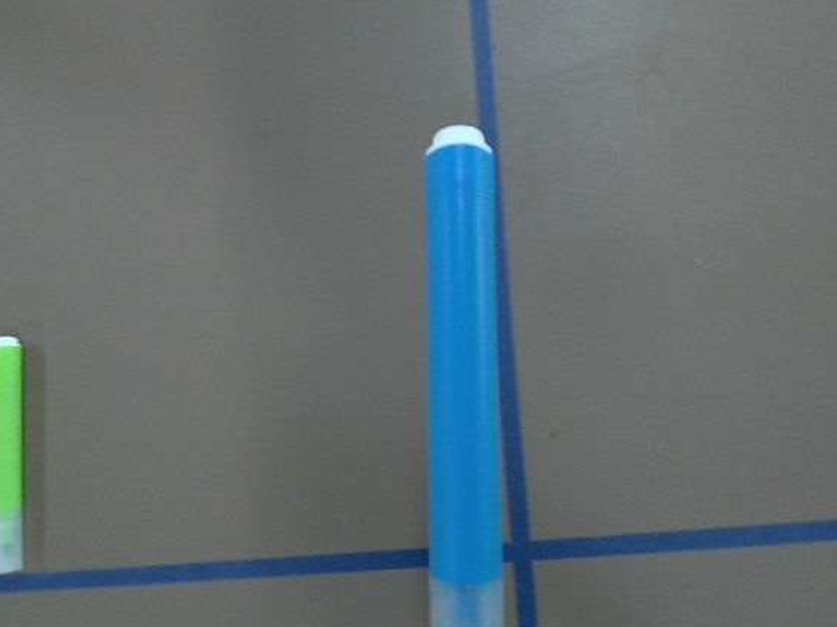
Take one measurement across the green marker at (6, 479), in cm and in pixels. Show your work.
Physical span: about 13.4 cm
Opposite edges: (6, 337), (6, 572)
Span in the image = 572 - 337 = 235 px
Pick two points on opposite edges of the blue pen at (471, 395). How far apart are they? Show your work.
Physical span: about 1.4 cm
Opposite edges: (430, 397), (497, 395)
Span in the image = sqrt((497 - 430)^2 + (397 - 395)^2) = 67 px
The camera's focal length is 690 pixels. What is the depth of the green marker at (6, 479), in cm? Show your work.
Distance = focal length * physical span / span in the image = 690 * 13.4 / 235 = 39.3 cm
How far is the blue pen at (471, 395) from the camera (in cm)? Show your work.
Distance = focal length * physical span / span in the image = 690 * 1.4 / 67 = 14.4 cm
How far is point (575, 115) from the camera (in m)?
0.374
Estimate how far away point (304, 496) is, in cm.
37.5
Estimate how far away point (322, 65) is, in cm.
40.0
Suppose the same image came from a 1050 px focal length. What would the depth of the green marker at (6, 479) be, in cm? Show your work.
Distance = focal length * physical span / span in the image = 1050 * 13.4 / 235 = 59.9 cm
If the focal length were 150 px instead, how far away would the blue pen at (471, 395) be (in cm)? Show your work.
Distance = focal length * physical span / span in the image = 150 * 1.4 / 67 = 3.1 cm
